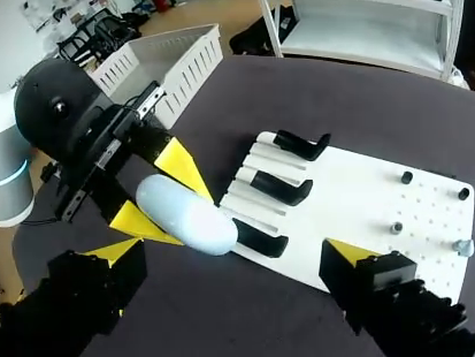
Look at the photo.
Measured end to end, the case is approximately 5.6 centimetres.
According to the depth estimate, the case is 10.3 centimetres from the camera.
